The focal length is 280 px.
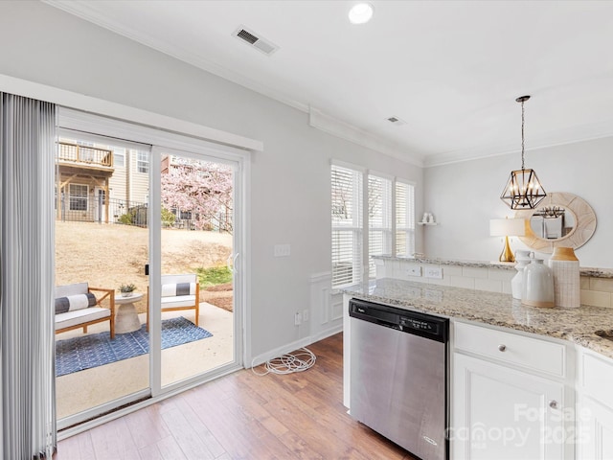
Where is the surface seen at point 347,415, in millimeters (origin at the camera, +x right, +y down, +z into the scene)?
(300, 1364, 2090)

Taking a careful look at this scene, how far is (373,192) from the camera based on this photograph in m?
4.46

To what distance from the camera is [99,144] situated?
2.03m

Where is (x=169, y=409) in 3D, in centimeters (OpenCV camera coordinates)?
(-103, 135, 213)

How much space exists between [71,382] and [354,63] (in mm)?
3313

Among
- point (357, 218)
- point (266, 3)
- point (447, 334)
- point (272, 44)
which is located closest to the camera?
point (447, 334)

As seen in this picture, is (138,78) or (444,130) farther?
(444,130)

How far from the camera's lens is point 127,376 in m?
2.21

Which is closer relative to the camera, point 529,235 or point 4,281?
point 4,281

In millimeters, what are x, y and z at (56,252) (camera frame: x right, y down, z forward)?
(-1653, 149, 1874)

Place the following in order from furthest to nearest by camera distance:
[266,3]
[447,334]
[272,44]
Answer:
[272,44], [266,3], [447,334]

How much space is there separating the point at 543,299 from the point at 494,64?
82.2 inches

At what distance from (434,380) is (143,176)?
243 cm

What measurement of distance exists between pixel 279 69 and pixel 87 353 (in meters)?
2.76

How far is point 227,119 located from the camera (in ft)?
8.58

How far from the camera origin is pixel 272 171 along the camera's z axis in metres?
2.98

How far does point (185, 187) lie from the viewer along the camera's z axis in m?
2.48

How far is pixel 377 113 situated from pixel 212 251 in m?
2.61

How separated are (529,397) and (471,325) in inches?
14.1

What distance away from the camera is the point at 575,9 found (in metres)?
1.85

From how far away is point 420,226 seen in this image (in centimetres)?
564

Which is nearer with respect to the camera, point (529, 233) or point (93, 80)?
point (93, 80)

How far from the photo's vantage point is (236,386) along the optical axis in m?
2.45
